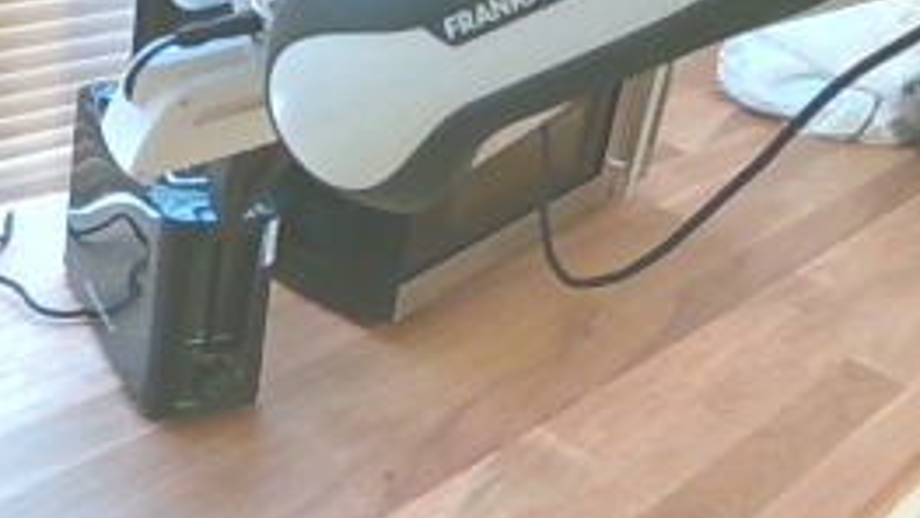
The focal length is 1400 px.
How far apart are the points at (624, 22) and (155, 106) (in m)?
0.282
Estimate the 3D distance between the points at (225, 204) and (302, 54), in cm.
28.2
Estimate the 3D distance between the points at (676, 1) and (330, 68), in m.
0.139
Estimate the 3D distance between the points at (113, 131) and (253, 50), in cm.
8.1
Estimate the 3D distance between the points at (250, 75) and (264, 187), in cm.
13.8
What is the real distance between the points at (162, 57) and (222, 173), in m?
0.141
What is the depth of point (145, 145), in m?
0.681
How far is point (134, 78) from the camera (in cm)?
65.7
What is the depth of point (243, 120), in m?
0.712
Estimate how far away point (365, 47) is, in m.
0.511
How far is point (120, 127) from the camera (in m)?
0.689
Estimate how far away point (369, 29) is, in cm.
50.8
